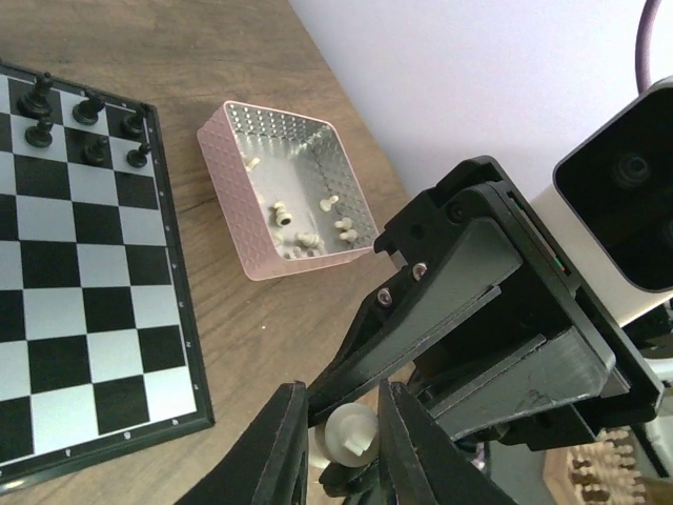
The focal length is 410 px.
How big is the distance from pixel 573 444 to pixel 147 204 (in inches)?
12.63

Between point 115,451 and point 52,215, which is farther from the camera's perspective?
point 52,215

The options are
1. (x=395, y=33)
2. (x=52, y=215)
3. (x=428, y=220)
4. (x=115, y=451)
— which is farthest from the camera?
(x=395, y=33)

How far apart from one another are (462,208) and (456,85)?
0.602 m

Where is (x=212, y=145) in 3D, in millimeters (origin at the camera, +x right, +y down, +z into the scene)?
(-125, -108, 403)

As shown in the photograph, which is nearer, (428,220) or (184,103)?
(428,220)

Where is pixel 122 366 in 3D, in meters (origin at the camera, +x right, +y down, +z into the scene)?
(-0.144, 0.073, 0.270)

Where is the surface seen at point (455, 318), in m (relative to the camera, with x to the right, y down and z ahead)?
(0.032, 0.017, 0.113)

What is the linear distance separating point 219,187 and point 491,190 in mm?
320

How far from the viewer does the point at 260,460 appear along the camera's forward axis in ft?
0.196

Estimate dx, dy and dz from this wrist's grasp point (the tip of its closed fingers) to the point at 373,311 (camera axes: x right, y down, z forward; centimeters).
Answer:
(1.1, -1.4, 5.5)

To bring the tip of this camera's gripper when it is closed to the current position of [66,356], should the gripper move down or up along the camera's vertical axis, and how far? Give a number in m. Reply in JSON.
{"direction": "down", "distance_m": 0.027}

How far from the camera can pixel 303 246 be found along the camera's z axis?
46.1 centimetres

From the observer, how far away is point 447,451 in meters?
0.061

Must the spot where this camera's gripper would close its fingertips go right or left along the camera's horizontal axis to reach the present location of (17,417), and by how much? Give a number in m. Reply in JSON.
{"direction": "left", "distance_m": 0.177}

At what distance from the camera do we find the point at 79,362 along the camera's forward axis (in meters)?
0.253

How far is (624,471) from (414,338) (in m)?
1.056

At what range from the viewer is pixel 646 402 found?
130 mm

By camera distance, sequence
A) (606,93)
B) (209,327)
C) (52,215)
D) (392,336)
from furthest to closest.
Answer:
(606,93) → (209,327) → (52,215) → (392,336)

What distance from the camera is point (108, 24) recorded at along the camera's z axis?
0.393m

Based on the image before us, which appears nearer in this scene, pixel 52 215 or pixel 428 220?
pixel 428 220

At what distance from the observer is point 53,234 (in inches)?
10.66

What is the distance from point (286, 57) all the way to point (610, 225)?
584 millimetres

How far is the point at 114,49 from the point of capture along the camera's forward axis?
385 millimetres

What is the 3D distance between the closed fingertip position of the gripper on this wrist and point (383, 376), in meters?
0.014

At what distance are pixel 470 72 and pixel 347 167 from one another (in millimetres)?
297

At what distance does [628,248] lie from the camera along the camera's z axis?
0.369ft
